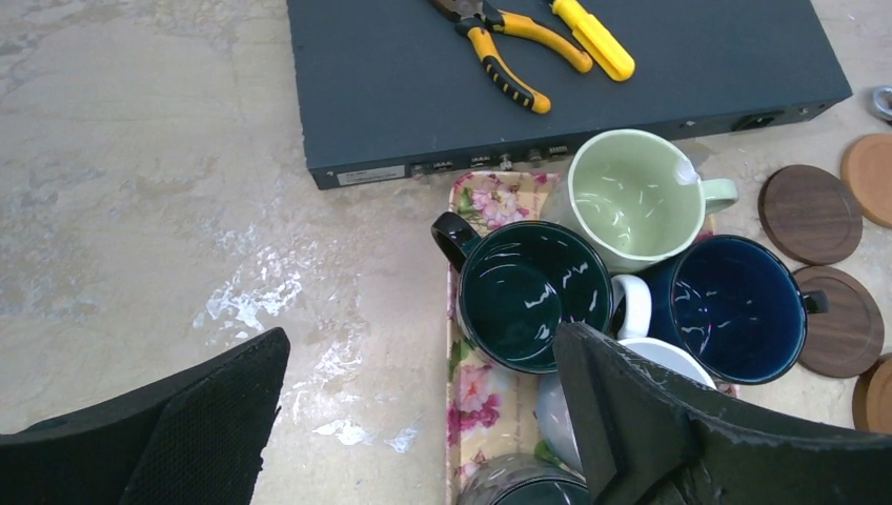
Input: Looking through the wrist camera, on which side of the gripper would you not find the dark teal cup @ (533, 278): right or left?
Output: left
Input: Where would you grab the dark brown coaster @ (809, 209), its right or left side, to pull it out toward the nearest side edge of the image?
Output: right
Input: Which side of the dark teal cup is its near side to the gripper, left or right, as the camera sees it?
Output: left
